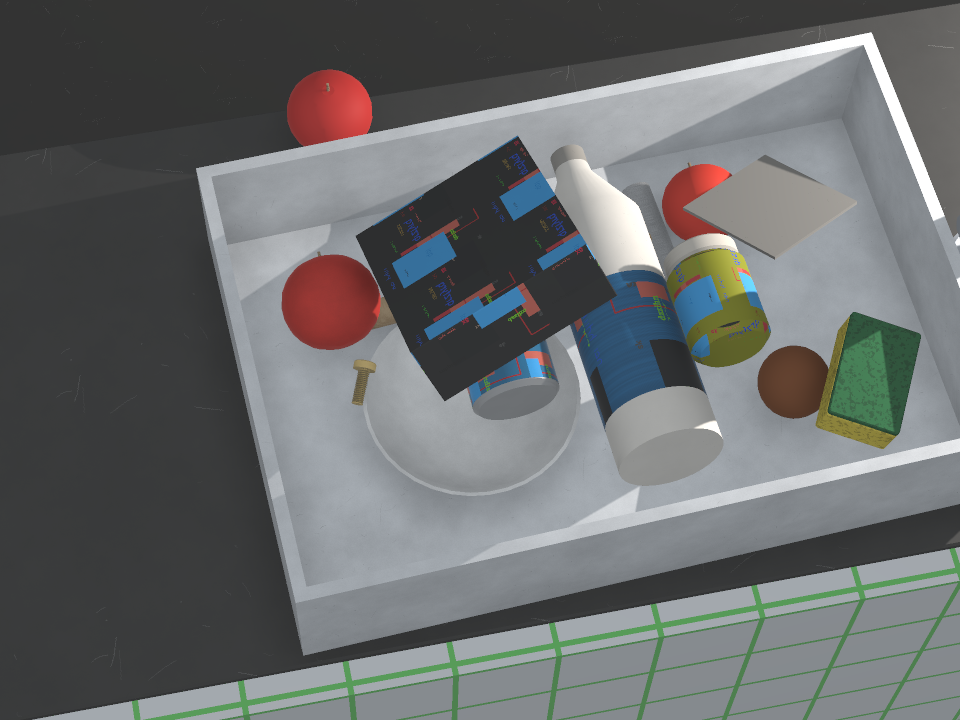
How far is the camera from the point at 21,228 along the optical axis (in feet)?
6.57

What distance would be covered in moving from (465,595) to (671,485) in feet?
0.71

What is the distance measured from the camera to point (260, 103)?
2.58m

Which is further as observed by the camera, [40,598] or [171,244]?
[171,244]

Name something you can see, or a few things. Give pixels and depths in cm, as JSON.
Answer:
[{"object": "sponge", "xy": [868, 380], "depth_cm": 185.7}, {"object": "tile", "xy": [770, 206], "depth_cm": 192.2}]

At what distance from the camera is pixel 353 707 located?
1279mm

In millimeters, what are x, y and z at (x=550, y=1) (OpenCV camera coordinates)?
(79, -401, 2521)

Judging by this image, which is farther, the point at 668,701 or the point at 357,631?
the point at 357,631

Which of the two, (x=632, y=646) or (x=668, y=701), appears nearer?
(x=632, y=646)

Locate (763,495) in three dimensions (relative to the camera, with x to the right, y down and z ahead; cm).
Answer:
(22.3, 10.6, 177.0)

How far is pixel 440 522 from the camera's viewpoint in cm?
188.0

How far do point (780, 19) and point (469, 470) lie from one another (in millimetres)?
970

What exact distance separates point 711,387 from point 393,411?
27.6cm

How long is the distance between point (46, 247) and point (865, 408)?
72.9 cm

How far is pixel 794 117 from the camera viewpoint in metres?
2.05

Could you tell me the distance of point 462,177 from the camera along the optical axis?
1858 mm

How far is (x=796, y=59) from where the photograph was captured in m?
1.96

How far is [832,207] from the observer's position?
191.5 cm
